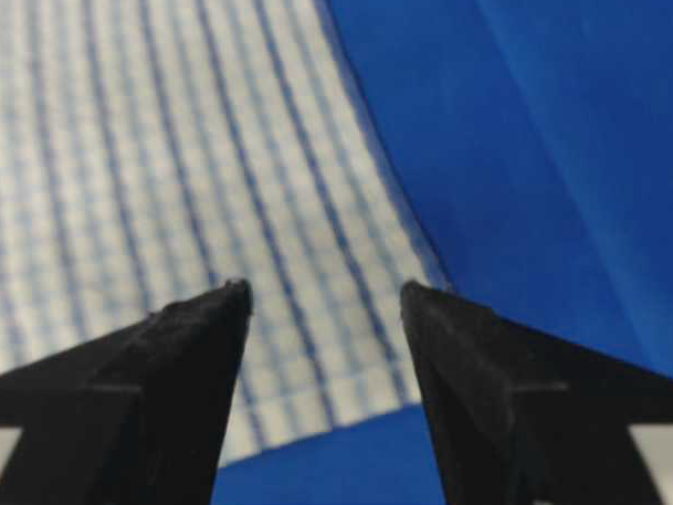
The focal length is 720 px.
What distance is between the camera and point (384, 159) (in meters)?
0.307

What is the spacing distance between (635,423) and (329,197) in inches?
9.00

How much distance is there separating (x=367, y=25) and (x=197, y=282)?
14.6cm

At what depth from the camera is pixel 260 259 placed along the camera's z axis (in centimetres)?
29.0

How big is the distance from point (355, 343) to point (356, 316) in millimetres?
11

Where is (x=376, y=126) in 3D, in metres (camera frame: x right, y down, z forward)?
(0.017, -0.055, 0.314)

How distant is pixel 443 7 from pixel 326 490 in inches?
8.77

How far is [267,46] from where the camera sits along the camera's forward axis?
0.330m

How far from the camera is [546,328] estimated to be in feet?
0.907

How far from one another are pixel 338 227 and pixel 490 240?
0.202 ft

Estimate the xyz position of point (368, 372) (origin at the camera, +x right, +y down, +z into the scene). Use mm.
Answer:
(12, 46, 273)

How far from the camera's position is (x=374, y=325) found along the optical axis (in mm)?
280

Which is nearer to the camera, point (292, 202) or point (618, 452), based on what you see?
point (618, 452)

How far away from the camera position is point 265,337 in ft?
0.915

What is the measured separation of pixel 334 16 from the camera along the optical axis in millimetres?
338

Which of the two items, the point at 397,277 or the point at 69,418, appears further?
the point at 397,277

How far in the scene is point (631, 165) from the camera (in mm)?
303

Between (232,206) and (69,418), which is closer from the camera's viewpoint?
(69,418)

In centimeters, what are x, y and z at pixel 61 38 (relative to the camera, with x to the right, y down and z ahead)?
(-12.8, -10.0, 33.5)

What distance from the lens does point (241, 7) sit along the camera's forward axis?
33.9 centimetres

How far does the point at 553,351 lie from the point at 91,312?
0.221 metres
